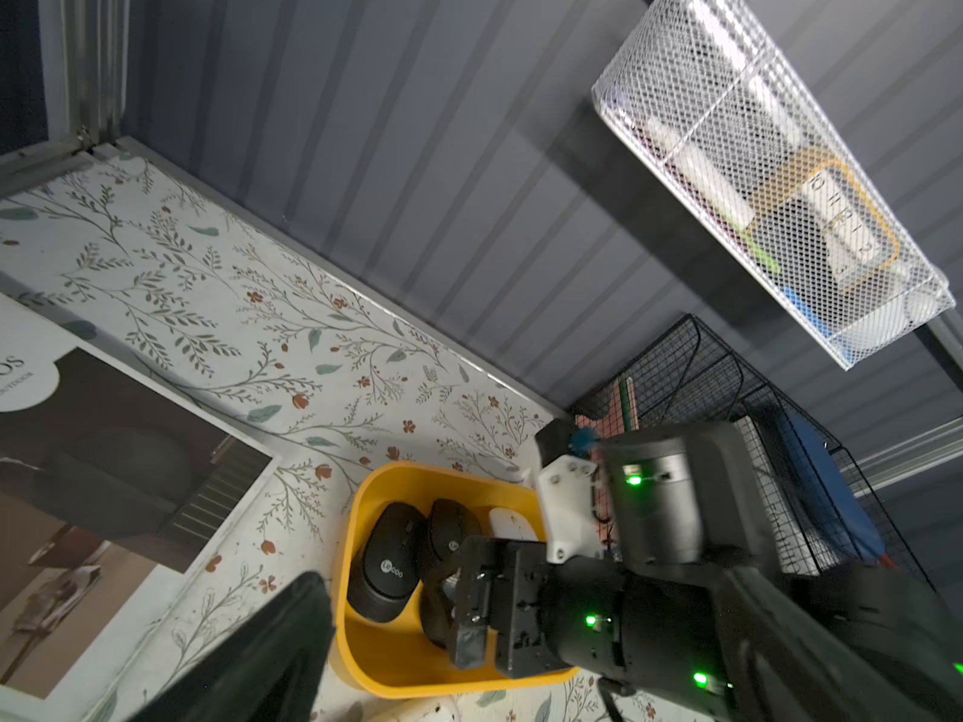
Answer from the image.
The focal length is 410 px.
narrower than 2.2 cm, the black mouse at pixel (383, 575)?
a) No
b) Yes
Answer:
a
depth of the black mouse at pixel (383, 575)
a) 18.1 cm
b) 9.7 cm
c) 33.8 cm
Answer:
c
